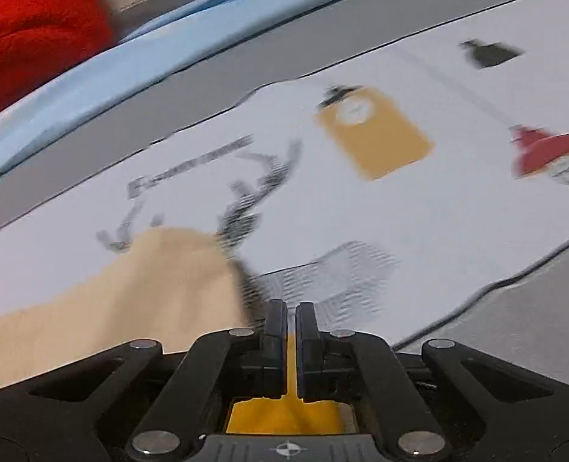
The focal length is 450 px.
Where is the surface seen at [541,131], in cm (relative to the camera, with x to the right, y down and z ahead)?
(19.2, -7.2, 29.2)

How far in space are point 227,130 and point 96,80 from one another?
0.311 m

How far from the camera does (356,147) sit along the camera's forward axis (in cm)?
34.3

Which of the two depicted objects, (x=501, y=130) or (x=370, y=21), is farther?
(x=370, y=21)

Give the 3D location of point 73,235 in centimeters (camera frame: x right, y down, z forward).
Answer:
(-19.2, 0.6, 38.1)

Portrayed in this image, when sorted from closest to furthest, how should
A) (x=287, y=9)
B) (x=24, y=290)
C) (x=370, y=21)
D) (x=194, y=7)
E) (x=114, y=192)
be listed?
(x=24, y=290) < (x=114, y=192) < (x=370, y=21) < (x=287, y=9) < (x=194, y=7)

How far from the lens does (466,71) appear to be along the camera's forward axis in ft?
1.223

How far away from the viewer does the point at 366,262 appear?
26.5 cm

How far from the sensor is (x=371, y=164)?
0.322m

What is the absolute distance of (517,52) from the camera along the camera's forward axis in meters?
0.373

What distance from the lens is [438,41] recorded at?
427 millimetres

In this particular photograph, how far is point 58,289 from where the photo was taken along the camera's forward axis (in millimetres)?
334

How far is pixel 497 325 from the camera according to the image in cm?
20.9

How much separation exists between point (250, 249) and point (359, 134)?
132mm

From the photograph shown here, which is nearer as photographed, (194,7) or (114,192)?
(114,192)

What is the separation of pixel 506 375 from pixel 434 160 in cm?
25.0

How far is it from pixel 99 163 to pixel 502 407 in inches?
18.76

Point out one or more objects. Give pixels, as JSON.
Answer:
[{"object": "beige garment", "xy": [22, 344]}]
